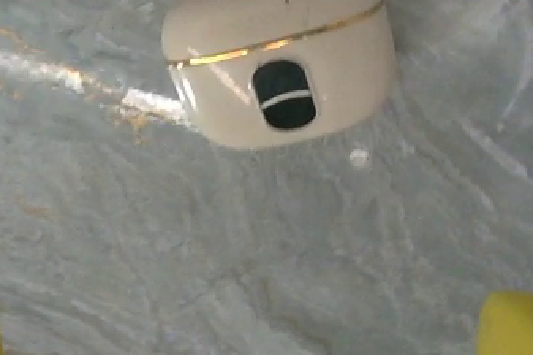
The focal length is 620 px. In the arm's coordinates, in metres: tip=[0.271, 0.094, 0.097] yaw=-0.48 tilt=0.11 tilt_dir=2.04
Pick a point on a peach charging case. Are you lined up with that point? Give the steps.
Peach charging case: pixel (275, 51)
Where the gripper would land: (260, 140)
Gap right in the image ≈ 0.003 m
Gap up in the image ≈ 0.024 m
Image right, in the arm's axes = (cos(yaw), sin(yaw)) = (cos(-0.48), sin(-0.48)) = (0.887, -0.462)
Image up, in the arm's axes = (-sin(yaw), cos(yaw)) = (0.462, 0.887)
Move = gap right * image right + gap up * image up = 0.003 * (0.887, -0.462) + 0.024 * (0.462, 0.887) = (0.014, 0.020) m
Target = tip + move = (0.271, 0.094) + (0.014, 0.020) = (0.285, 0.114) m
Distance to move = sqrt(0.014^2 + 0.020^2) = 0.024 m
Lined up (within 0.02 m)? 0.024 >= 0.02, so no
